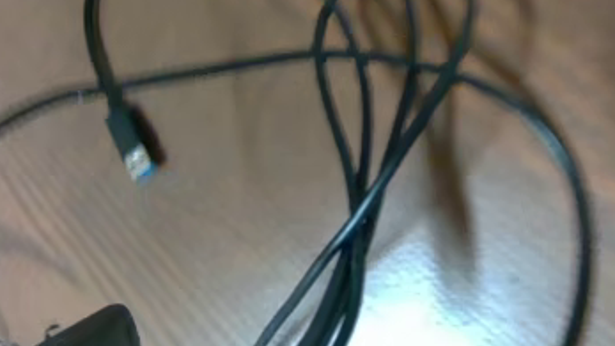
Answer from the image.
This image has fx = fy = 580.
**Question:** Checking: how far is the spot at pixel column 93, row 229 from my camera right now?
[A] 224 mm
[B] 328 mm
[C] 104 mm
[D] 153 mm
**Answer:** B

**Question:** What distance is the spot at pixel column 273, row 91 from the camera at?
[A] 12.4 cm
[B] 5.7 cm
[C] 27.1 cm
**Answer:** C

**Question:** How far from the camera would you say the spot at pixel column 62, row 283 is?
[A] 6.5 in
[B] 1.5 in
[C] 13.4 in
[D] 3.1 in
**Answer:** C

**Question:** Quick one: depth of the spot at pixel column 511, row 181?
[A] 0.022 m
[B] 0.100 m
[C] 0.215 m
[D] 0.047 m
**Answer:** C

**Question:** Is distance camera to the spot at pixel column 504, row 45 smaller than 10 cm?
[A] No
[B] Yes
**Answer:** A

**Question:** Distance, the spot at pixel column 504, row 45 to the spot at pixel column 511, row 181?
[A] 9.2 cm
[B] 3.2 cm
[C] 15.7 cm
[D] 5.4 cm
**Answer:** D

